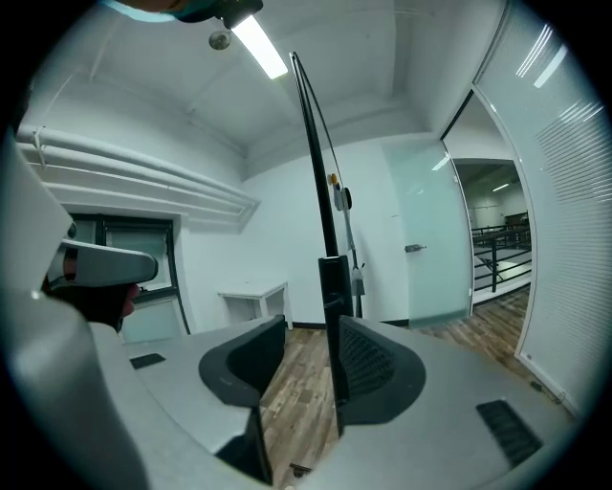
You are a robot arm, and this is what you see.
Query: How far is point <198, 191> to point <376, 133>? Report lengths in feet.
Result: 8.0
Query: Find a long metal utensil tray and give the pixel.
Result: No long metal utensil tray visible
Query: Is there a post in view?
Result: Yes
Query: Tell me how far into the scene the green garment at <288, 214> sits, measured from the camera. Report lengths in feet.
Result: Not in view
